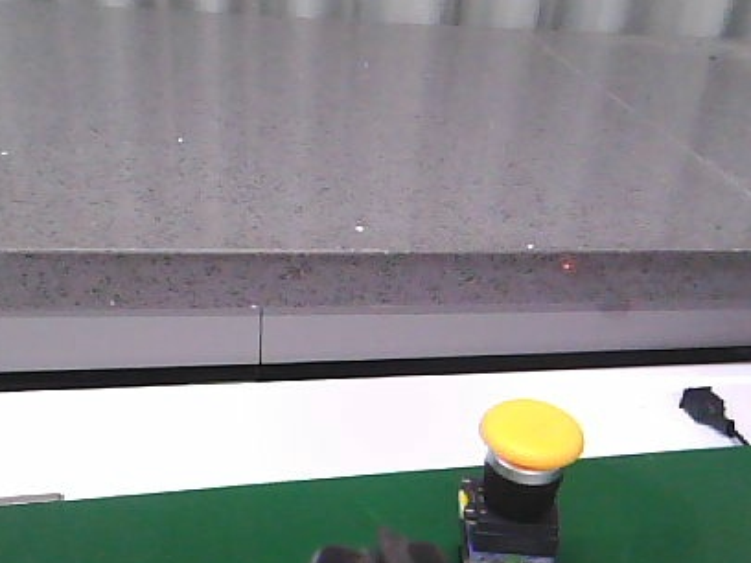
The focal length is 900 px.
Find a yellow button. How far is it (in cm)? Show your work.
Position in the image: (536, 436)
Endpoints: (481, 435), (582, 435)
Size in pixels = 582 - 481 = 101 px
Physical size: about 3.6 cm
Depth = focal length * physical size / size in pixels = 900 * 3.6 / 101 = 32.1 cm
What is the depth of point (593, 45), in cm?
107.9
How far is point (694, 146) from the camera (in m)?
0.777
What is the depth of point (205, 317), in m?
0.564
